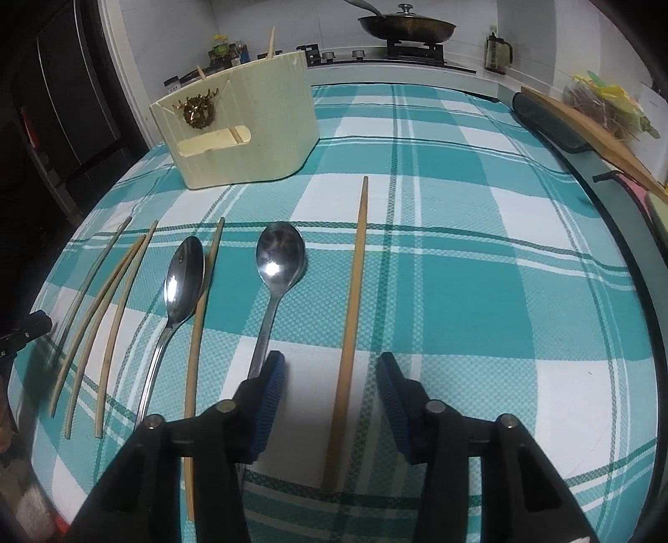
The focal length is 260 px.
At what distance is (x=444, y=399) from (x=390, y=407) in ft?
0.131

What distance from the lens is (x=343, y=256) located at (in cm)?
17.2

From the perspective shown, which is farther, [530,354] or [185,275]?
[185,275]

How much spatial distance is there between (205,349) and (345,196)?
162 mm

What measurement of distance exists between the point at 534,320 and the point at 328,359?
0.132 meters

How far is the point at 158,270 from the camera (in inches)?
7.60

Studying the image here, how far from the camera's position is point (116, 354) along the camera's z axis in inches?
5.78

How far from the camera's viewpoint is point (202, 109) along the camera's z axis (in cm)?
17.2

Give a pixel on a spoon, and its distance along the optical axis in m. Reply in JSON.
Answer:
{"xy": [279, 259], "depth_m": 0.155}

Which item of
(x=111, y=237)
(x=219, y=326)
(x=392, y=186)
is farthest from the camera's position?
(x=111, y=237)

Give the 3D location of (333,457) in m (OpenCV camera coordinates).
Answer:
(0.002, 0.080, 0.104)

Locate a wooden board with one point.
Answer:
(604, 143)

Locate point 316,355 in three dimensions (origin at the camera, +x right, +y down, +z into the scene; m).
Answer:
(-0.007, 0.036, 0.135)

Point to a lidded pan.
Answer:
(407, 25)

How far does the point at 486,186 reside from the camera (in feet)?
0.658

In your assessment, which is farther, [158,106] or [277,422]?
[158,106]

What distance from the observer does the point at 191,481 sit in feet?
0.309

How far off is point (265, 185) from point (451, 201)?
0.584 feet

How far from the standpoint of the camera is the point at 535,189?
19.3 cm

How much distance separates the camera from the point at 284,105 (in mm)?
188
